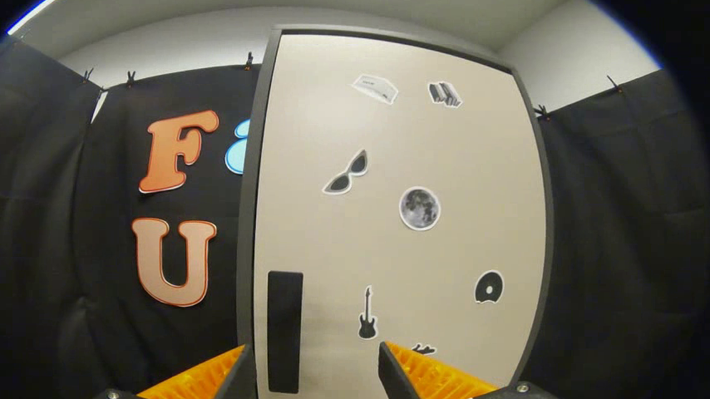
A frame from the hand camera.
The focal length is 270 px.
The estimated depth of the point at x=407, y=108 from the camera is 299 millimeters.
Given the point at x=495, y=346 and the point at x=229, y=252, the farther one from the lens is the point at x=229, y=252.
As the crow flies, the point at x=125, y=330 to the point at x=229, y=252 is 545 millimeters.
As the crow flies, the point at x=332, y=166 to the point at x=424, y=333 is 222 millimeters.
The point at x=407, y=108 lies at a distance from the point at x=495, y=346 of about 341 millimeters.
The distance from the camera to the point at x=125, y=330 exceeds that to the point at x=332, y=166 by 302 millimeters.
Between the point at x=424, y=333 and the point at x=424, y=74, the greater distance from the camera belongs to the point at x=424, y=74.
